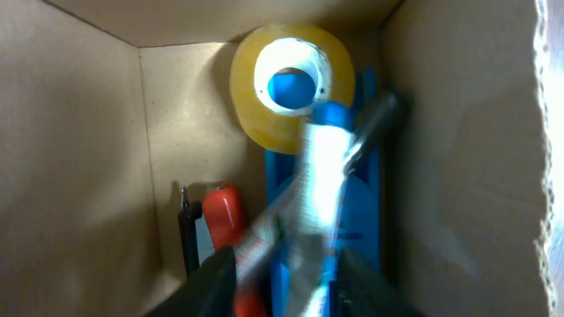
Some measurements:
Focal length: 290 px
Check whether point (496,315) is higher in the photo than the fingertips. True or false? False
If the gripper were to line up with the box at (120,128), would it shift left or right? left
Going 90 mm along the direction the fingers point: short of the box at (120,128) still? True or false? False
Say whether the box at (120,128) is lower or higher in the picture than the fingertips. Higher
